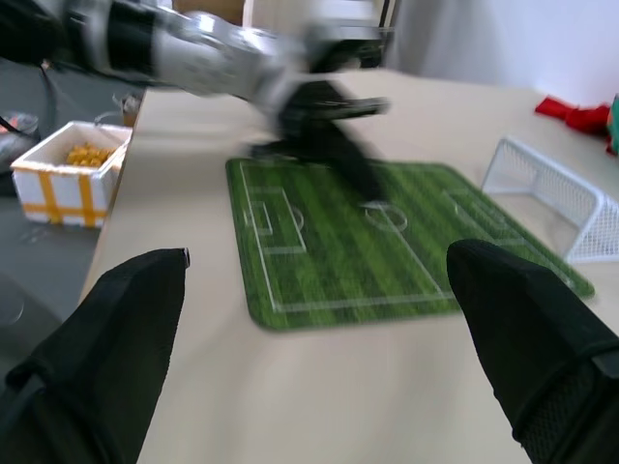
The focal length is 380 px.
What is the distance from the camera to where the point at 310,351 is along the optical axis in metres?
0.183

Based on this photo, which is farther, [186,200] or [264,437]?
[186,200]

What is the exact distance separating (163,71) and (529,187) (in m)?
0.351

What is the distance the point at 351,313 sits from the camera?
0.206 metres

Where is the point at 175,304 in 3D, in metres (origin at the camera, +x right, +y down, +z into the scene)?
(-0.031, 0.018, 0.092)

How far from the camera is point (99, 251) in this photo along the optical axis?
0.722 ft

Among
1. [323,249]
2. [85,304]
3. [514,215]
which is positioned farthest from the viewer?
[514,215]

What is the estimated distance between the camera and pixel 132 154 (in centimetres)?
32.6

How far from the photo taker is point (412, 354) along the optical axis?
0.189 metres

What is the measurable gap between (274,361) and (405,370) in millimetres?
62

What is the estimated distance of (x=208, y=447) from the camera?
0.140 meters

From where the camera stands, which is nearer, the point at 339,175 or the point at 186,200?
the point at 186,200

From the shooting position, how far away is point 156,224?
0.817ft

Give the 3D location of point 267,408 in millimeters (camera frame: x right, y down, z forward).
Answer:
(-15, 73, 156)

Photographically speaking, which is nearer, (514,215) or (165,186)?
(165,186)

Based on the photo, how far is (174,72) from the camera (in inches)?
11.65

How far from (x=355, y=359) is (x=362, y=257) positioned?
0.261 feet

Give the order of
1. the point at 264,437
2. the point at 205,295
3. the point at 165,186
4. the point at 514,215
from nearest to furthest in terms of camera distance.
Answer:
the point at 264,437 → the point at 205,295 → the point at 165,186 → the point at 514,215

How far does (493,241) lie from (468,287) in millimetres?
225

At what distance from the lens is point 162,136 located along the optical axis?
1.189 feet

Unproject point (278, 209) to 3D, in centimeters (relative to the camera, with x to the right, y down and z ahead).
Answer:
(-2.0, -1.6, 28.2)

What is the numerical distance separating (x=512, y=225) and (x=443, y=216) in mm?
59

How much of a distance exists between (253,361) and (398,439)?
69 mm
